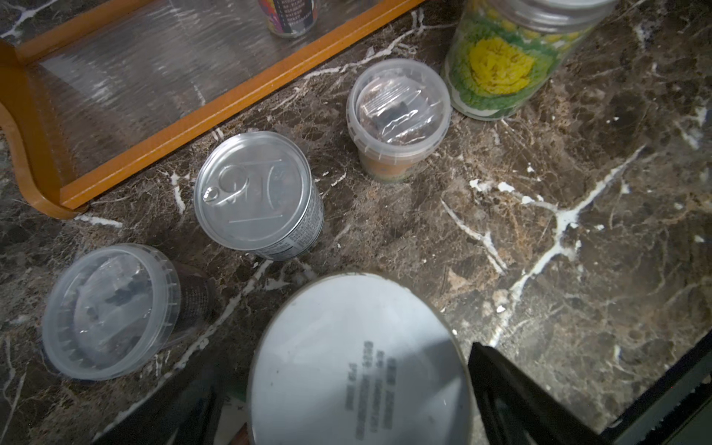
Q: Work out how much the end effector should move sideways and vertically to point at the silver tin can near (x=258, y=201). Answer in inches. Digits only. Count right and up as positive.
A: -2.3, 1.0
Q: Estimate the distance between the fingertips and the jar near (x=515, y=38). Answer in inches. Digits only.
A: 7.8
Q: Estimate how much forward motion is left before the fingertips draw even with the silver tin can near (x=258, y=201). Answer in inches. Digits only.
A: 3.2
